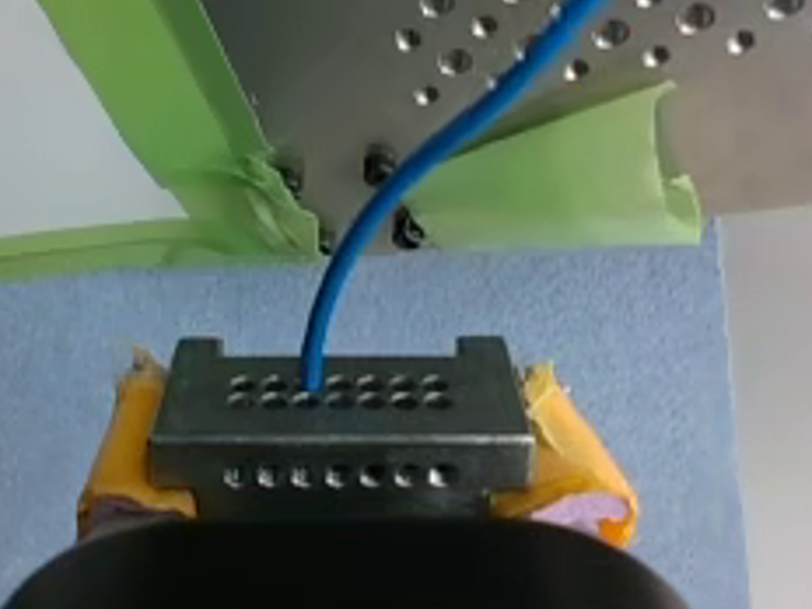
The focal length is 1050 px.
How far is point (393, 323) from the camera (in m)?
0.402
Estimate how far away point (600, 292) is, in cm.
40.2
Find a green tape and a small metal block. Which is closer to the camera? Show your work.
Green tape: at (558, 187), depth: about 29.6 cm
Small metal block: at (400, 442), depth: about 10.6 cm
Compare the depths: 10.6 < 29.6
Closer to the camera: small metal block
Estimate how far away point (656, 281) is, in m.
0.398
